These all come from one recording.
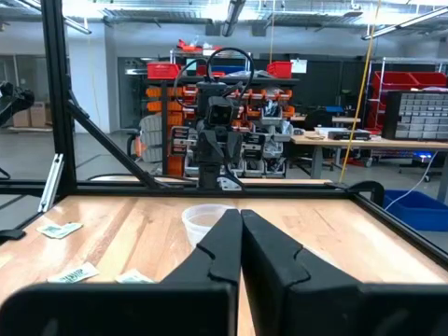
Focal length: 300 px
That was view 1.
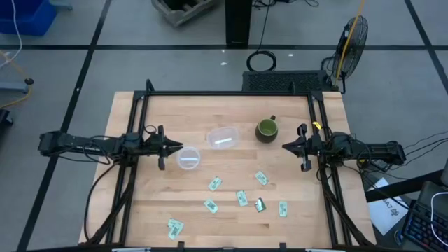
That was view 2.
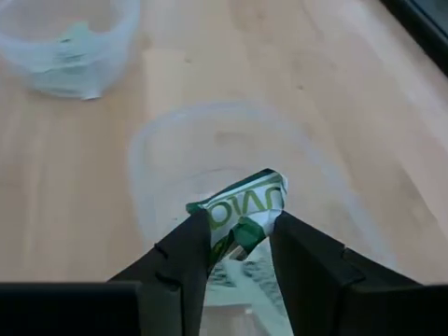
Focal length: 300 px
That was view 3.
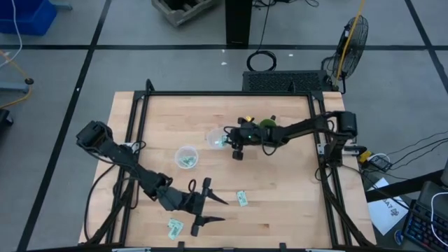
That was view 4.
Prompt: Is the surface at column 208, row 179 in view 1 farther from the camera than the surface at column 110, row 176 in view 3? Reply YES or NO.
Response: YES

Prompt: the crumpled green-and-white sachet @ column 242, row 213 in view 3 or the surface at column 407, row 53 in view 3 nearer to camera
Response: The crumpled green-and-white sachet @ column 242, row 213 in view 3

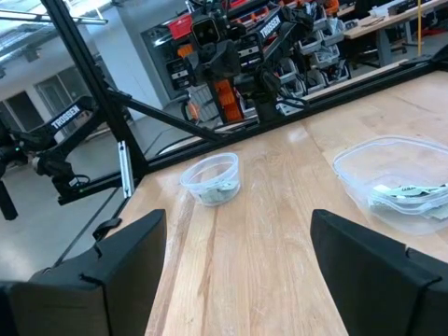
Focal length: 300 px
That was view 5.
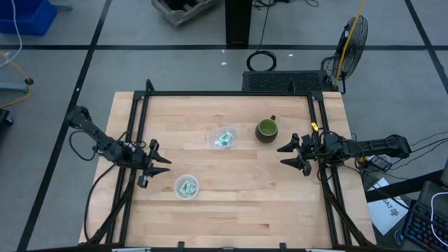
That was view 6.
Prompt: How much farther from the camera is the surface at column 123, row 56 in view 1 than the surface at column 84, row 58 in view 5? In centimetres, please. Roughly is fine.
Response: 421 centimeters

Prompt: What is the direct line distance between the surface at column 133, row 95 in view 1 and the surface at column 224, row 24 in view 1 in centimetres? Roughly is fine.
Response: Approx. 185 centimeters

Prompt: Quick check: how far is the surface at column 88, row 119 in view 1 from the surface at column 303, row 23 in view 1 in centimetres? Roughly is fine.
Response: Approx. 483 centimeters

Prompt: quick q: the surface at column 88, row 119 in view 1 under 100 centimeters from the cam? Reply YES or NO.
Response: YES

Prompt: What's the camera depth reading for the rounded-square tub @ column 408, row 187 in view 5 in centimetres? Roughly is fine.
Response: Approx. 35 centimeters

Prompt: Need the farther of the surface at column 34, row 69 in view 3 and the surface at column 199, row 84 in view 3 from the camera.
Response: The surface at column 199, row 84 in view 3

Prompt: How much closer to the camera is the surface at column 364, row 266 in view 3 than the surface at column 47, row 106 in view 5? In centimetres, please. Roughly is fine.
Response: 474 centimeters

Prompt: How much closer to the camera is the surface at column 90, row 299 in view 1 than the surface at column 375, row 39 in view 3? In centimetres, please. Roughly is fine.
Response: 30 centimeters

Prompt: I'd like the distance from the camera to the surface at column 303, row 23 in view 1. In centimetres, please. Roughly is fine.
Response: Approx. 476 centimeters

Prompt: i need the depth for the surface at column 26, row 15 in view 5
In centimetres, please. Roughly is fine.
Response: Approx. 419 centimeters

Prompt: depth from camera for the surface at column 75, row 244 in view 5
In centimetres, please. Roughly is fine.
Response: Approx. 247 centimeters

